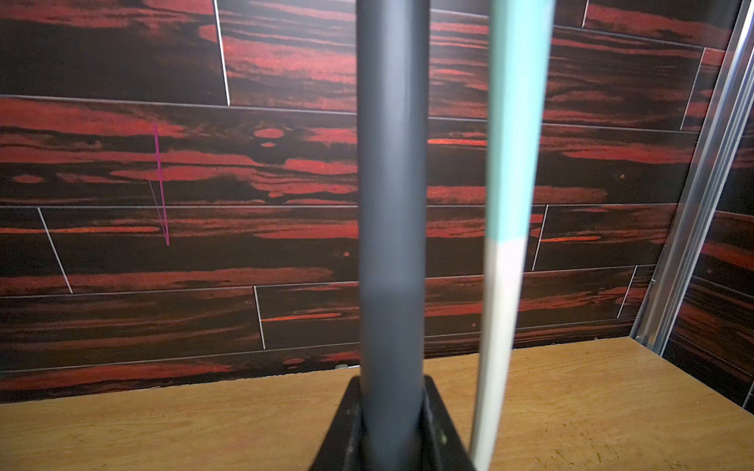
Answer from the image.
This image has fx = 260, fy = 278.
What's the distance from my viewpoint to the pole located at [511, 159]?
Around 4 cm.
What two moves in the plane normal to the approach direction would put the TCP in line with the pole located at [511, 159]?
Right 2 cm, up 8 cm.
